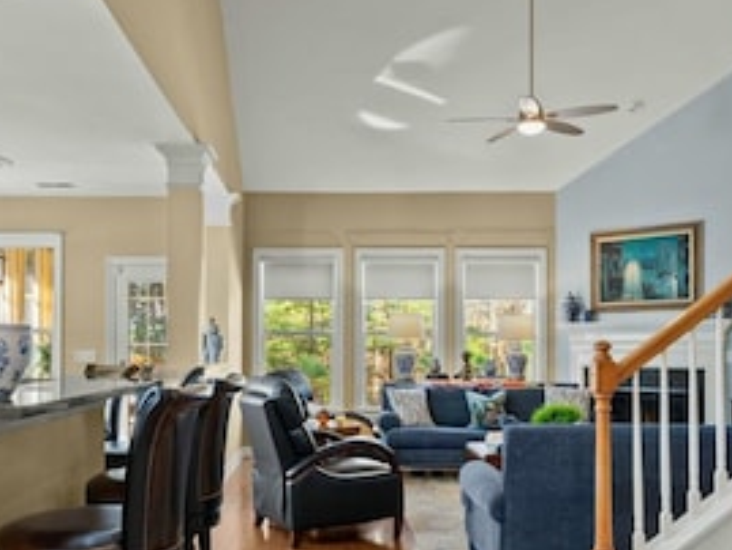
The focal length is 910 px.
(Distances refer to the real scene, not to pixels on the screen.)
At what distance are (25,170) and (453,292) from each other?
4.98 meters

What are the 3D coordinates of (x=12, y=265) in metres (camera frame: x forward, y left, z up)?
(9.31, 3.64, 0.08)

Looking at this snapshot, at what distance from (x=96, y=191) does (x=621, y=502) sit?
242 inches

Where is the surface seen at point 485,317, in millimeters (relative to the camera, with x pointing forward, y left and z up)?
(10415, -1344, -504)

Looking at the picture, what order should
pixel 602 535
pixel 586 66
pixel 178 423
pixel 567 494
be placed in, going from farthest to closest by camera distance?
pixel 586 66 → pixel 567 494 → pixel 602 535 → pixel 178 423

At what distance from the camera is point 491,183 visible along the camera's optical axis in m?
10.3

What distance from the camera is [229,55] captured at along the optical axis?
797 cm

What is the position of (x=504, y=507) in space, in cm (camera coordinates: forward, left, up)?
(426, -65, -111)

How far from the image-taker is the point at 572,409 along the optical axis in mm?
5065

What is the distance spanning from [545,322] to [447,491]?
349 cm

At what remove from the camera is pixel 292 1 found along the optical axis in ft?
23.9

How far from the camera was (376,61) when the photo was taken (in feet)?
26.1

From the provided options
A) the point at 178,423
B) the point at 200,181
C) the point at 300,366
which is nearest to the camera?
the point at 178,423

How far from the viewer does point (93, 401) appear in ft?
9.79

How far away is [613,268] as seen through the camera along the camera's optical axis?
31.1ft

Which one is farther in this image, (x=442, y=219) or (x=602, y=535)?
(x=442, y=219)

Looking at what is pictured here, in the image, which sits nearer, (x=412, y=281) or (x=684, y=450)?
(x=684, y=450)

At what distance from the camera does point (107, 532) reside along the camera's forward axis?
231cm

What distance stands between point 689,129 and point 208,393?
7.12 metres

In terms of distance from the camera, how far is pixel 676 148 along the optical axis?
8.86 metres

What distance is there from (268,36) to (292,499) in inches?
159

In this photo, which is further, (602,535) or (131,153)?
(131,153)

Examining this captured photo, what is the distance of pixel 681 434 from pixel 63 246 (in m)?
6.59
